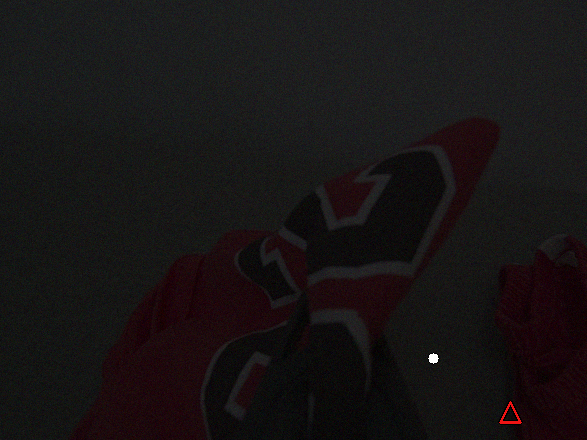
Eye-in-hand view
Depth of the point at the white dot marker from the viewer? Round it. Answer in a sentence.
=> The camera is separated from the point at the white dot marker by 23 cm.
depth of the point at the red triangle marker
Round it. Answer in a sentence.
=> From the look of it, the point at the red triangle marker is 20 cm from the camera.
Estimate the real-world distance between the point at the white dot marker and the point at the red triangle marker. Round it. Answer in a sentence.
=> The Euclidean distance from the point at the white dot marker to the point at the red triangle marker measures 5 cm.
